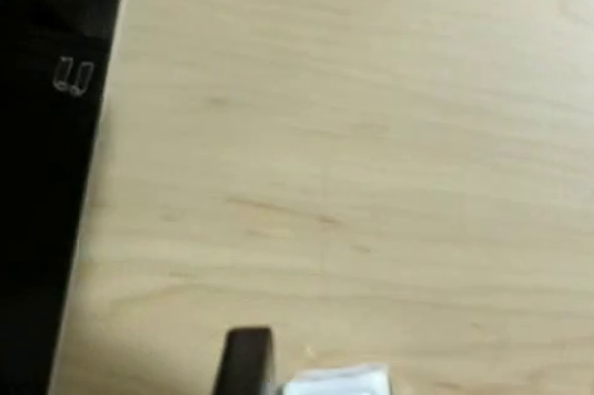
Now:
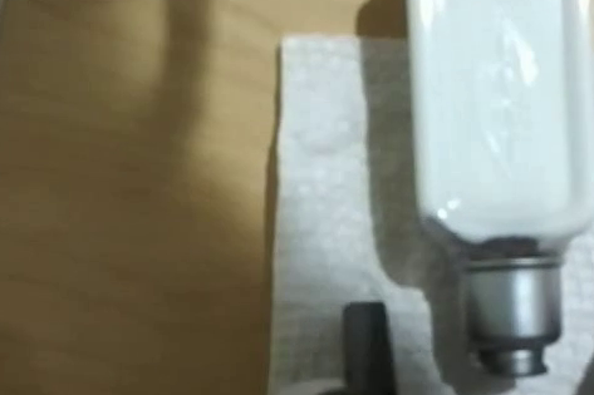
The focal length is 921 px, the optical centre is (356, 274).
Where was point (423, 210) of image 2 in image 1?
out of view
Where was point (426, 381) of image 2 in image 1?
out of view
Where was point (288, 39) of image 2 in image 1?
out of view
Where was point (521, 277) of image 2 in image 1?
out of view
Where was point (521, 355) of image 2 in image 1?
out of view
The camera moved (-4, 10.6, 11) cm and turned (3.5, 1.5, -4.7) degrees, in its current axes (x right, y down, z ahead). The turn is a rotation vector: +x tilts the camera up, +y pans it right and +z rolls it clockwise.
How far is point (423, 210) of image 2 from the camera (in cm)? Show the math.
Match in image 1: out of view, so can't triangulate
Estimated depth ≈ 15.7 cm
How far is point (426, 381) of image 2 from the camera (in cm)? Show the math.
Match in image 1: out of view, so can't triangulate
Estimated depth ≈ 17.7 cm
